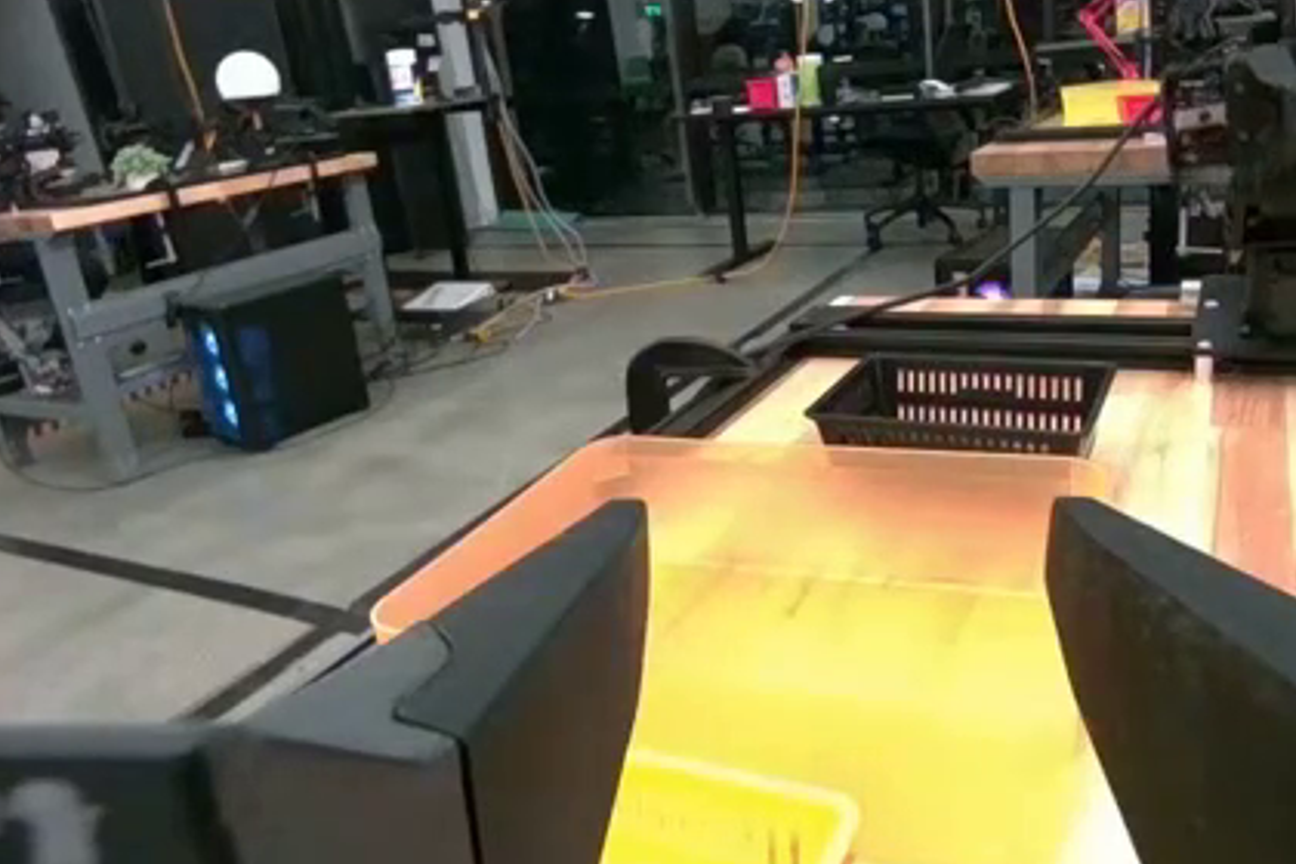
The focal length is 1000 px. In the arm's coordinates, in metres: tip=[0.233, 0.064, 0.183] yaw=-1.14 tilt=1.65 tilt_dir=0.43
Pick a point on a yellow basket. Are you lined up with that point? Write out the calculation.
Yellow basket: at (729, 840)
Where the gripper would land if it went straight down: below the picture
Gap right in the picture ~ -0.034 m
Gap up in the picture ~ 0.137 m
Picture right, in the arm's axes = (cos(yaw), sin(yaw)) = (cos(-1.14), sin(-1.14)) = (0.418, -0.909)
Picture up, in the arm's axes = (-sin(yaw), cos(yaw)) = (0.909, 0.418)
Move = gap right * picture right + gap up * picture up = -0.034 * (0.418, -0.909) + 0.137 * (0.909, 0.418) = (0.110, 0.088) m
Target = tip + move = (0.233, 0.064) + (0.110, 0.088) = (0.343, 0.152) m
Distance to move = sqrt(0.110**2 + 0.088**2) = 0.141 m
Lined up (within 0.02 m)? 0.141 >= 0.02, so no
